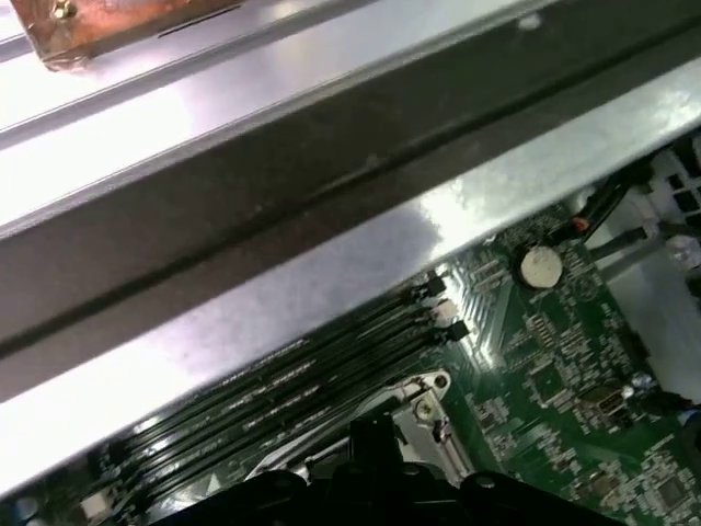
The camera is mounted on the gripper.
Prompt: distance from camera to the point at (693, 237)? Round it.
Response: The point at (693, 237) has a depth from the camera of 0.22 m.

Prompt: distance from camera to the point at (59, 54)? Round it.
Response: The point at (59, 54) has a depth from the camera of 0.19 m.

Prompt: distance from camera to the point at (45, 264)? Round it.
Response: The point at (45, 264) has a depth from the camera of 0.03 m.

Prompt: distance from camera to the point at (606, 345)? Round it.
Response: The point at (606, 345) has a depth from the camera of 0.20 m.

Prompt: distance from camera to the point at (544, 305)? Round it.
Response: The point at (544, 305) has a depth from the camera of 0.20 m.

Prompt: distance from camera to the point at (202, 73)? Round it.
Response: The point at (202, 73) has a depth from the camera of 0.21 m.

